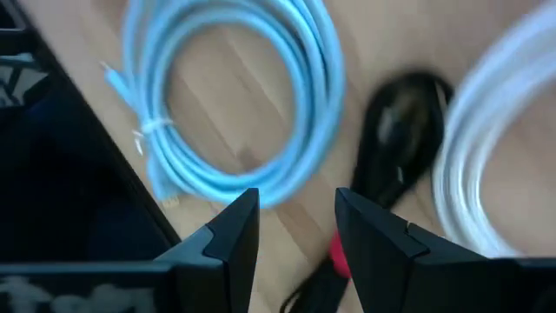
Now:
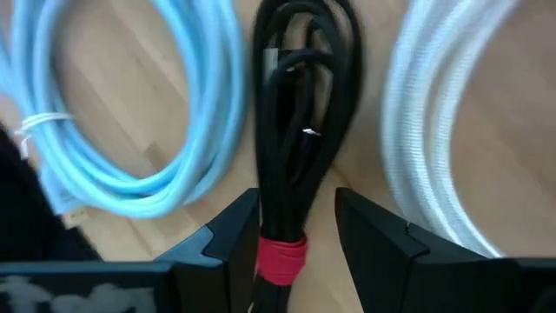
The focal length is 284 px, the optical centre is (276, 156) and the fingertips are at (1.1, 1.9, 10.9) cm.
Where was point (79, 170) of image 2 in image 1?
[183, 165]
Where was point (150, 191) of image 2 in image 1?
[243, 187]
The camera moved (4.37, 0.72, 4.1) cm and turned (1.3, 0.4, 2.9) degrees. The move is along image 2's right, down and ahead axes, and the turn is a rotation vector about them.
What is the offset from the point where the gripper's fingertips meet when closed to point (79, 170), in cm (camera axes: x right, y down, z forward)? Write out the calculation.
Match in image 1: (183, 165)
Lens distortion: small
Without the rotation = (183, 165) rotated by (-1.3, -0.4, -2.9) degrees = (181, 176)
Parallax in x = 181 - 79 = 102 px
Pixels from centre = 181 - 276 = -95 px
Depth = (focal length * move right - pixels from centre * move ahead) / parallax = (284 * 4.37 - (-95) * 4.1) / 102 = (1241.08 - (-389.5)) / 102 = 1630.58 / 102 = 16.0 cm
Right of the camera ~ -11.3 cm
Down from the camera ~ 0.8 cm
Offset = (right, down, depth) - fingertips = (-11.3, 0.8, 16.0) - (1.1, 1.9, 10.9) = (-12.4, -1.1, 5.1) cm
Between the fingers? no
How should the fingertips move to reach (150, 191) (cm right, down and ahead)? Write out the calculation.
Match in image 1: (243, 187)
Lens distortion: small
Without the rotation = (243, 187) rotated by (-1.3, -0.4, -2.9) degrees = (243, 195)
Parallax in x = 243 - 150 = 93 px
Pixels from centre = 243 - 276 = -33 px
Depth = (focal length * move right - pixels from centre * move ahead) / parallax = (284 * 4.37 - (-33) * 4.1) / 93 = (1241.08 - (-135.3)) / 93 = 1376.38 / 93 = 14.8 cm
Right of the camera = (x - centre x) * depth / focal length = (150 - 276) * 14.8 / 284 = -6.6 cm
Down from the camera = (y - centre y) * depth / focal length = (191 - 156) * 14.8 / 284 = 1.8 cm
Offset = (right, down, depth) - fingertips = (-6.6, 1.8, 14.8) - (1.1, 1.9, 10.9) = (-7.7, -0.1, 3.9) cm
Between the fingers? no
